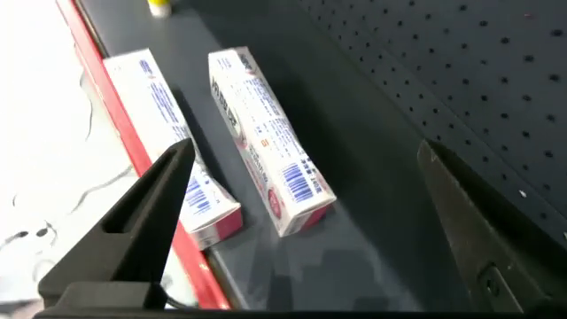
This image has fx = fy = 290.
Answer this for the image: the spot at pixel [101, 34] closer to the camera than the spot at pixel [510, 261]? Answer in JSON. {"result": false}
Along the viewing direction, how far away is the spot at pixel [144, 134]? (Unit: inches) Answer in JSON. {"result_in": 9.7}
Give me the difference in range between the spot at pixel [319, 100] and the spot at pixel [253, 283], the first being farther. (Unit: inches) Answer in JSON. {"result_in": 5.2}
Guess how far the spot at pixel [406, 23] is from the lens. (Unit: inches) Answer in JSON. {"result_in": 14.8}
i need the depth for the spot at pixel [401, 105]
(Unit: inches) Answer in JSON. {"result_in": 15.5}
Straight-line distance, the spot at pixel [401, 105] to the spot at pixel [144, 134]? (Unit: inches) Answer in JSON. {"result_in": 12.4}
